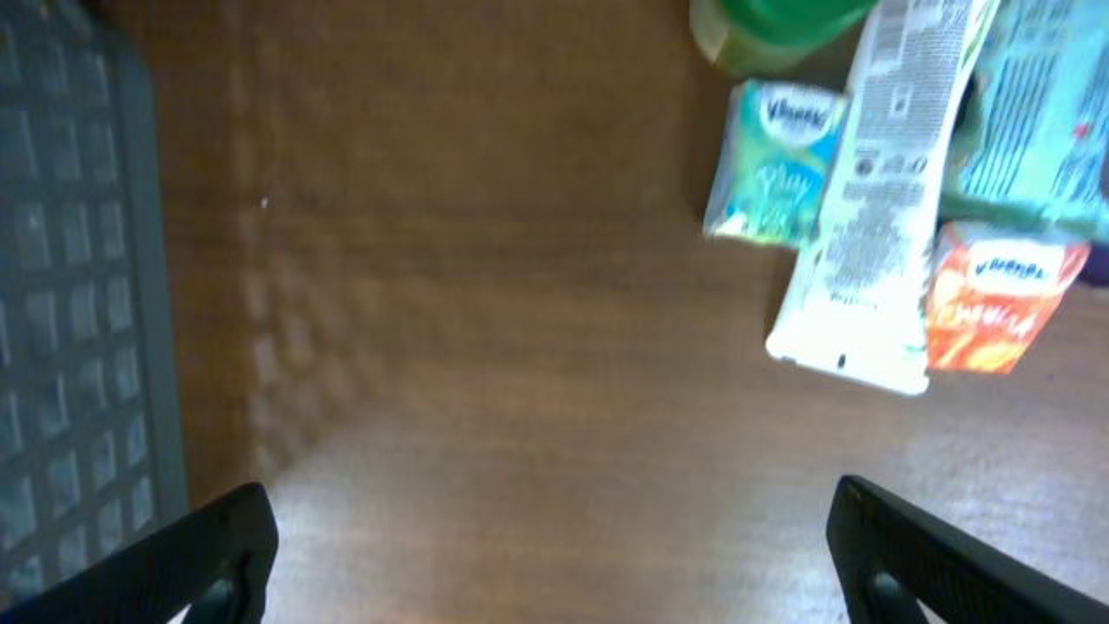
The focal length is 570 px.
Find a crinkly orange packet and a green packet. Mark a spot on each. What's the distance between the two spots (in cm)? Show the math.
Crinkly orange packet: pixel (1007, 271), depth ≈ 25.1 cm
Green packet: pixel (787, 118), depth ≈ 26.1 cm
Gap in the image plane ≈ 12.0 cm
Depth gap = 26.1 - 25.1 = 1.0 cm
Distance = √(gap in the image plane² + depth gap²) = √(12.0² + 1.0²) = 12.0 cm
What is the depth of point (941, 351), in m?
0.274
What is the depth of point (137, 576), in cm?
6.8
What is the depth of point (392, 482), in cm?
34.7
